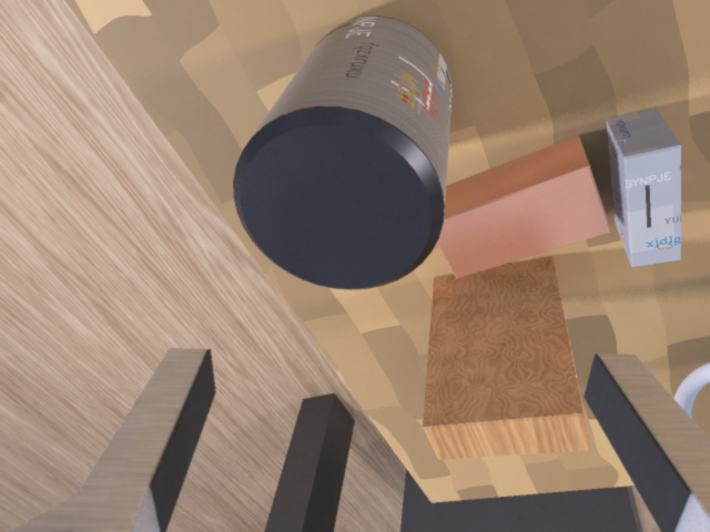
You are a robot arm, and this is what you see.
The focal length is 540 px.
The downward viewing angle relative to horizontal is 50 deg.
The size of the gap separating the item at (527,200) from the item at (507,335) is 2.1 centimetres.
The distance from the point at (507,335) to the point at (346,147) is 15.4 centimetres.
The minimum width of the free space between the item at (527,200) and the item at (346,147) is 2.5 centimetres.
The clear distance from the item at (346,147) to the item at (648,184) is 7.4 centimetres.
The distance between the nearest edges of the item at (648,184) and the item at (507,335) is 3.7 centimetres.
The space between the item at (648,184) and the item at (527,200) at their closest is 0.6 centimetres.
